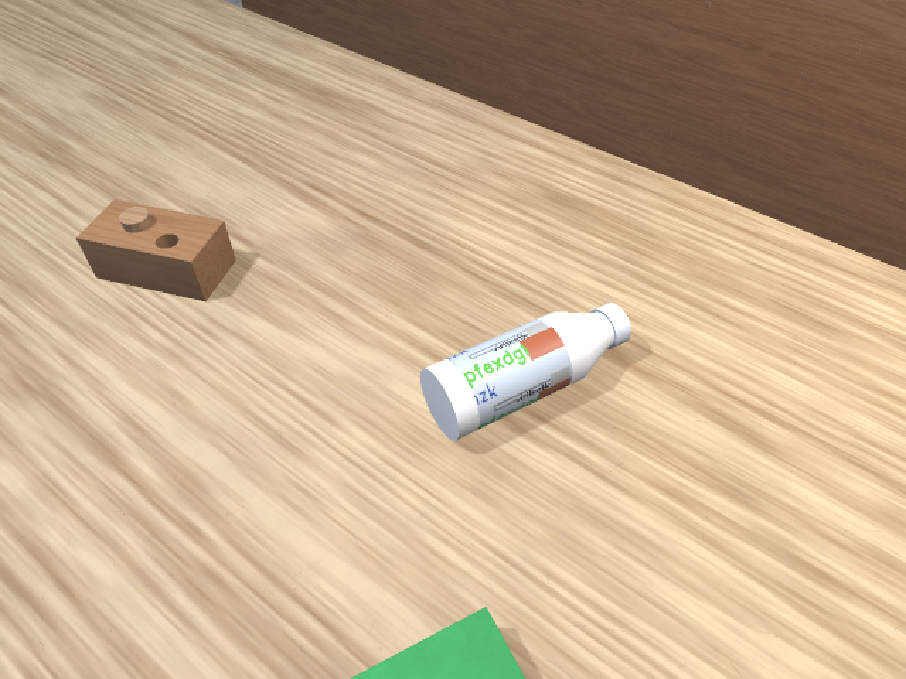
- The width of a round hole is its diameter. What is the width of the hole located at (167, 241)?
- 17 mm
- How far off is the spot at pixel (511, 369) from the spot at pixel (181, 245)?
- 264 mm
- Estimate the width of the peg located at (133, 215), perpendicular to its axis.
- 21 mm
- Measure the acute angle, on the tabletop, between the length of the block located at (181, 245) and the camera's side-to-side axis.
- 15°
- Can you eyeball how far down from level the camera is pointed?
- 49°
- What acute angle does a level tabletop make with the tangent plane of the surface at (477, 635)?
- 0°
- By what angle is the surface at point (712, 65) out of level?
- 90°
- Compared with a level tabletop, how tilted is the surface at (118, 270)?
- 90°
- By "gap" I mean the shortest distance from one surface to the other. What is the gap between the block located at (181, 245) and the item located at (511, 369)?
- 191 mm
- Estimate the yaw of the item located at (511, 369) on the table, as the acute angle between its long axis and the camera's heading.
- 58°
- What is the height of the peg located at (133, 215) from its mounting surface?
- 8 mm
